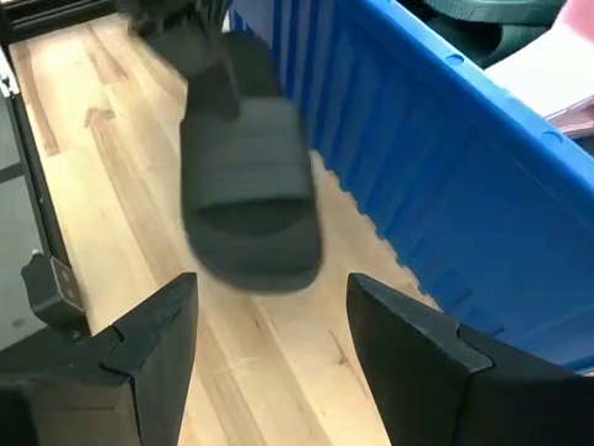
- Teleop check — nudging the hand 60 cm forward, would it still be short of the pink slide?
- no
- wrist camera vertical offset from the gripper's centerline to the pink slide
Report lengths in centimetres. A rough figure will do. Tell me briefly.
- 5 cm up in the wrist view.
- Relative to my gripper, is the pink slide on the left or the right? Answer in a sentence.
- For the pink slide, it's right.
